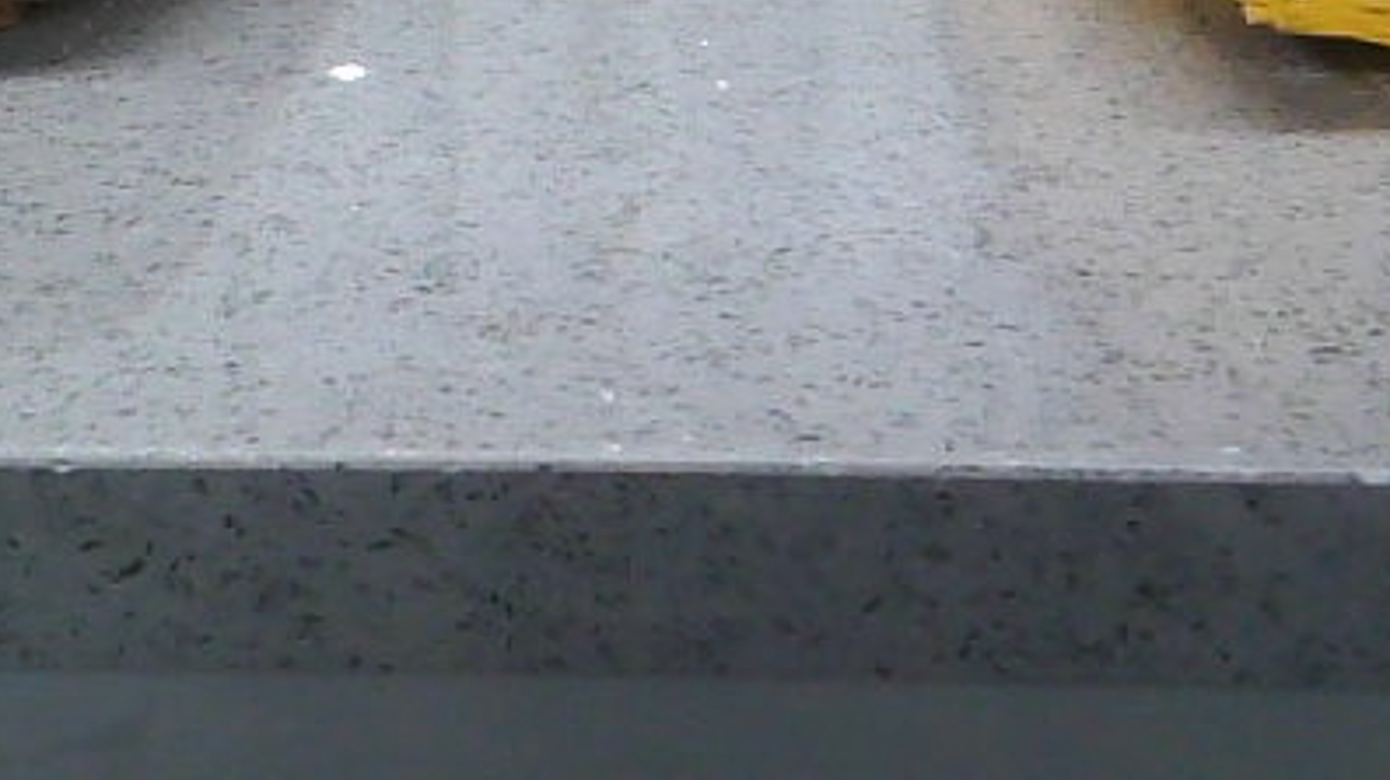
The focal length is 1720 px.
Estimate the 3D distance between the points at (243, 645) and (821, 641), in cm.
8.8
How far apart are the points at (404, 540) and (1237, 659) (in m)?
0.13
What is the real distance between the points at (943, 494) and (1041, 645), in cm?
3.1
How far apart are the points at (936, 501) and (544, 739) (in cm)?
8.8
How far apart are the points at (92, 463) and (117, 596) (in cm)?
2.2
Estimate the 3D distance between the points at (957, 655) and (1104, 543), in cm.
2.9
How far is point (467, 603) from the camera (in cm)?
26.0
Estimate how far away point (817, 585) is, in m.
0.26
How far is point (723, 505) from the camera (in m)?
0.25
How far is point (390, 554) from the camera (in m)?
0.26
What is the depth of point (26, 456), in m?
0.25
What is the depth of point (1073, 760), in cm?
29.5
